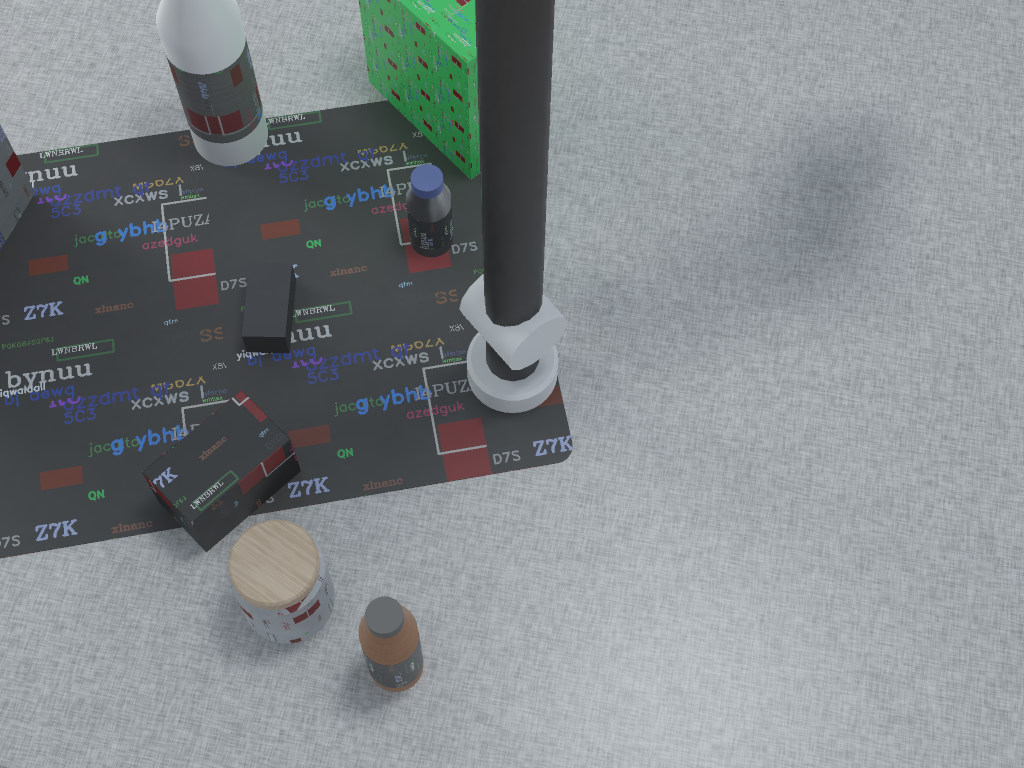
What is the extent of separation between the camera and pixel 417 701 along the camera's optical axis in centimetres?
127.7

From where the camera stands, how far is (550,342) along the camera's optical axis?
51.68 inches

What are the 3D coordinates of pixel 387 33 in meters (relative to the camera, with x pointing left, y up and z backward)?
(0.120, 0.338, -1.436)

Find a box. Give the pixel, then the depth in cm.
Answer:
(428, 69), 141.3 cm

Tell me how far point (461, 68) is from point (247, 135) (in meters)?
0.254

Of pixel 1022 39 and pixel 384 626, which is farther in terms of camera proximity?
pixel 1022 39

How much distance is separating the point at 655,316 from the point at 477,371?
0.191 m

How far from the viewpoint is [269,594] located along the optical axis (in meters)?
1.207

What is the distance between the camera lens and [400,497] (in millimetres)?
1358

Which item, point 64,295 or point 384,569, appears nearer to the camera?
point 384,569

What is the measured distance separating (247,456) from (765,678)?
0.488 m

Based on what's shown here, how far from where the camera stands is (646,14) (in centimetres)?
160.0

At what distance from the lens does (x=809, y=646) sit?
1.301 metres

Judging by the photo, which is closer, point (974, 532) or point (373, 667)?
point (373, 667)

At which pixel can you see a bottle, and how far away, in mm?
(391, 645), 1175 mm

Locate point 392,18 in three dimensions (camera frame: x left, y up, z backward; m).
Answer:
(0.113, 0.344, -1.404)

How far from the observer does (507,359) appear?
1.285 meters

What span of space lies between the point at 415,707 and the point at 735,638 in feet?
0.934

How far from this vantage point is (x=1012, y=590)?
1.324 metres
